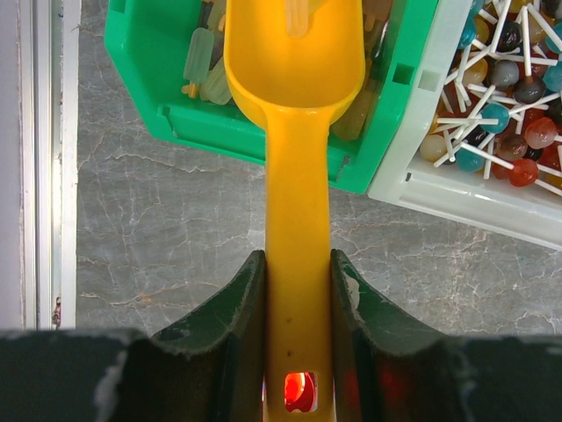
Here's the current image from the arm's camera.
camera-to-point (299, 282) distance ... 4.9 inches
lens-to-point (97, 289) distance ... 10.9 inches
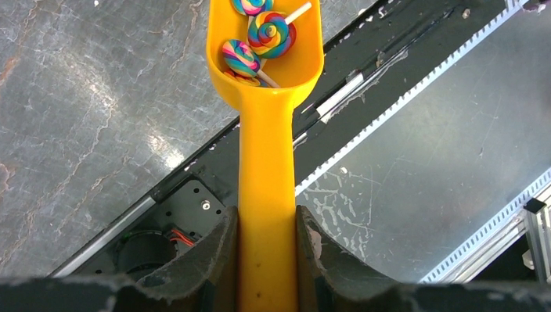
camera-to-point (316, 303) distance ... 2.6 inches
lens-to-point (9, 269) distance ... 13.3 inches
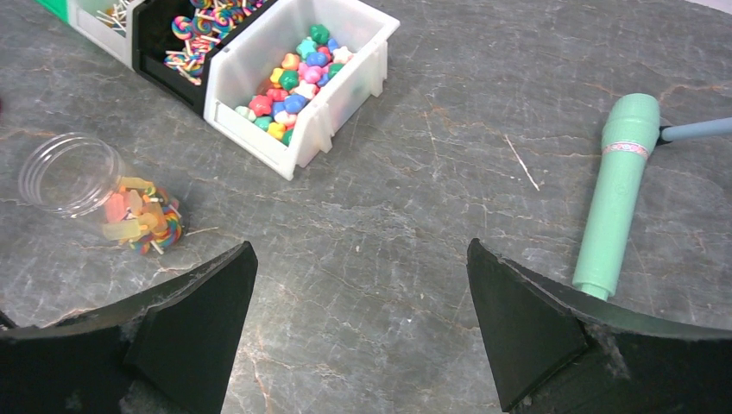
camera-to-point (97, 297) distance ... 13.6 inches
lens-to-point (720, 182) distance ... 14.2 inches
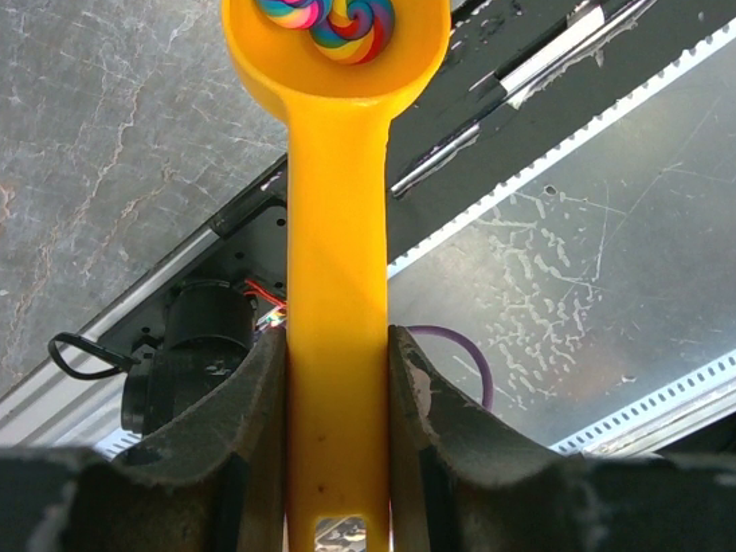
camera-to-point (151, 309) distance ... 16.8 inches
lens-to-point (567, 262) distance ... 18.7 inches
